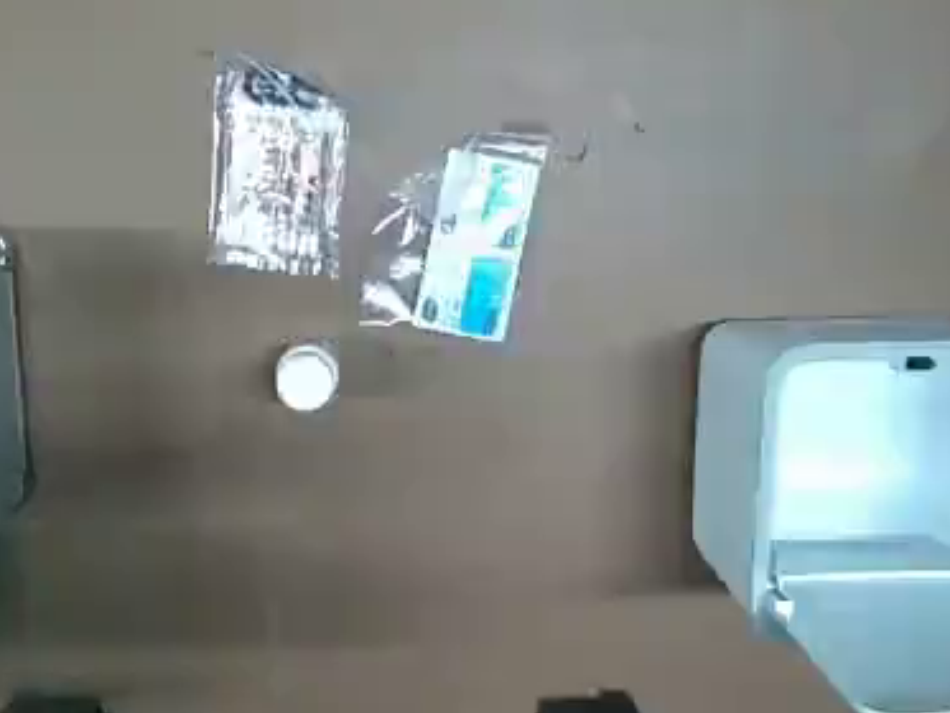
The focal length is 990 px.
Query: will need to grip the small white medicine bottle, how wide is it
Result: about 1.3 in
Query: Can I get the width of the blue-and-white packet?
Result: about 3.1 in
